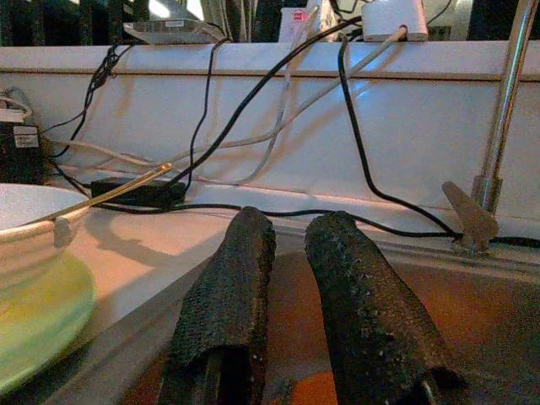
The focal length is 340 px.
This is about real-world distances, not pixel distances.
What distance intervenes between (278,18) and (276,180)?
0.238 meters

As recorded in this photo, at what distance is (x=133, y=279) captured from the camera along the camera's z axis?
0.925 ft

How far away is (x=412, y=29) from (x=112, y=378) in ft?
1.400

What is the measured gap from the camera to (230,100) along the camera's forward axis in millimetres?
496

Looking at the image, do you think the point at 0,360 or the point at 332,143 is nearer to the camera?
the point at 0,360

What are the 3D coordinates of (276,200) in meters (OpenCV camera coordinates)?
(0.008, 0.002, 0.504)

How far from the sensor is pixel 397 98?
0.429 metres

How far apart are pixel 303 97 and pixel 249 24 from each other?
0.537 ft

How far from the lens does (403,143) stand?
0.438 metres

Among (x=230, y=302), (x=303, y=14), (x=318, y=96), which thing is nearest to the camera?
(x=230, y=302)

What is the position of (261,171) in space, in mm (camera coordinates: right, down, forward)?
(-13, -41, 509)

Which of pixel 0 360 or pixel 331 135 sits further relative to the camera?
pixel 331 135

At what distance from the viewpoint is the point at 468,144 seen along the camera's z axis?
41.6 centimetres

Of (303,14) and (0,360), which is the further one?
(303,14)

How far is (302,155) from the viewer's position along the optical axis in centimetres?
48.4

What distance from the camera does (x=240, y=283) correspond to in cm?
6.8

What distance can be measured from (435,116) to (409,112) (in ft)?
0.102

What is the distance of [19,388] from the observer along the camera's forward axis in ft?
0.506

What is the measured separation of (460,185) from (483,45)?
0.162 m

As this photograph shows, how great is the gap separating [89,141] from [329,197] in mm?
425

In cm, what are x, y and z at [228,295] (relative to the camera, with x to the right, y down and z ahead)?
(-0.8, 1.8, 6.5)

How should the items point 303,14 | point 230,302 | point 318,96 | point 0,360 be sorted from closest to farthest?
point 230,302 → point 0,360 → point 318,96 → point 303,14

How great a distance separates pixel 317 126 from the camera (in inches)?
18.37
